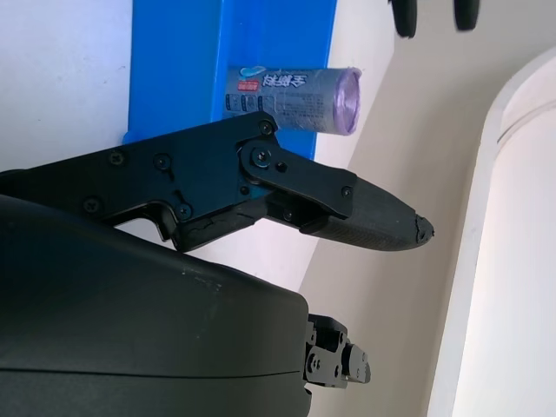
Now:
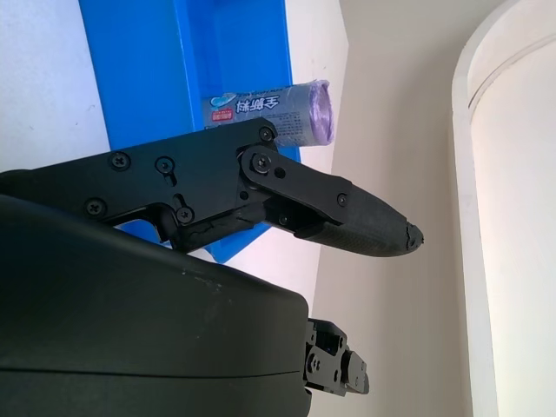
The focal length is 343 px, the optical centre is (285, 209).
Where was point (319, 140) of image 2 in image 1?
moved
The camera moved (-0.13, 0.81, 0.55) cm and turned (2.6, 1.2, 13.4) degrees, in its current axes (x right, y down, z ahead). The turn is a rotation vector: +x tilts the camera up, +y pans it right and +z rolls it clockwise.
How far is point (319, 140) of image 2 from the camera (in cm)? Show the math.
Same point in image 1: it moved, so can't triangulate
Estimated depth ≈ 17.1 cm
